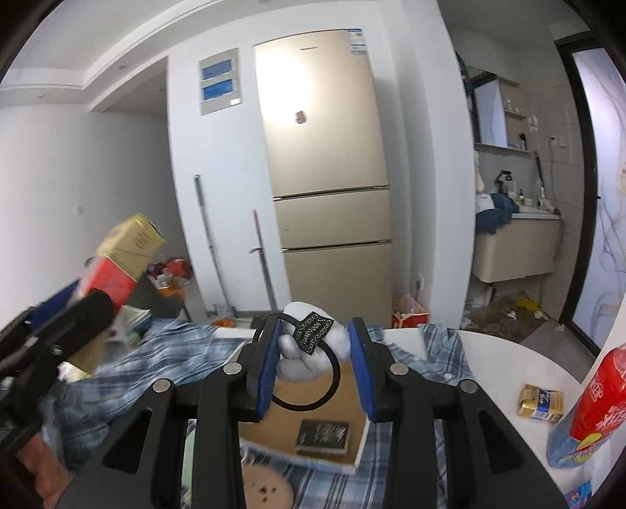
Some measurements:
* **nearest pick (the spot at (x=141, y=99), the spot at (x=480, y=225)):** the spot at (x=480, y=225)
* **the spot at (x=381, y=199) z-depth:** 101.4 centimeters
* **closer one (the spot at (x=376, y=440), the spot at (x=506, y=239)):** the spot at (x=376, y=440)
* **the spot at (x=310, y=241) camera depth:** 112.5 centimeters
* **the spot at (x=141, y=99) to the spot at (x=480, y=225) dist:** 350.5 centimeters
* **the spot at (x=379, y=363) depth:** 8.3 centimeters
